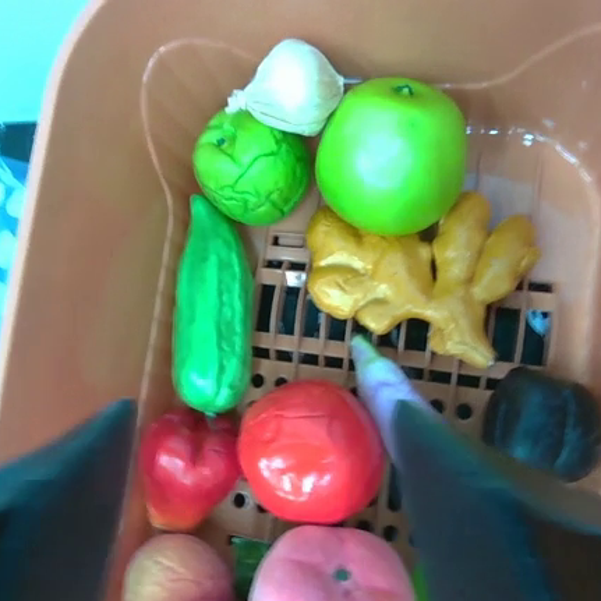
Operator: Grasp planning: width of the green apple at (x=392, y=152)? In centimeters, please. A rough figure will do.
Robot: 8
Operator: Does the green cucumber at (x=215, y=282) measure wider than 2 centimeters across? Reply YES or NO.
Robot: YES.
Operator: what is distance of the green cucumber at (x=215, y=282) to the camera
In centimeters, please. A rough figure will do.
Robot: 32
